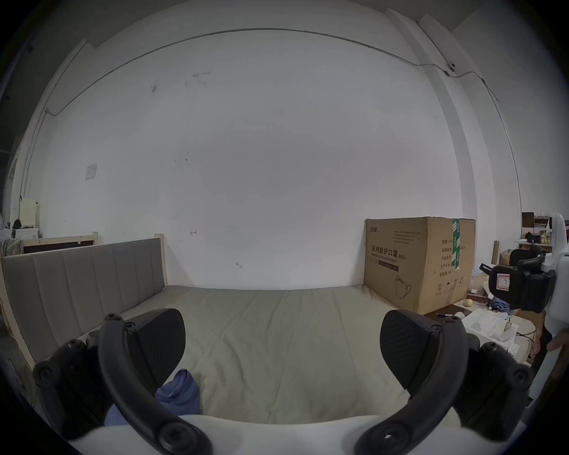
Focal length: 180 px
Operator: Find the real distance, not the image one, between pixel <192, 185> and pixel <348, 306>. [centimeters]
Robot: Approximately 129.1 centimeters.
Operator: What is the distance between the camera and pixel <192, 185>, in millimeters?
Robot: Estimated at 1153 millimeters.
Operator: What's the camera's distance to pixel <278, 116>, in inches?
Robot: Roughly 46.8 inches.
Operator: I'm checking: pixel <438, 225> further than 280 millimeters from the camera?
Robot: Yep.
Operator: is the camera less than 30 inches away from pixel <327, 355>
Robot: Yep.
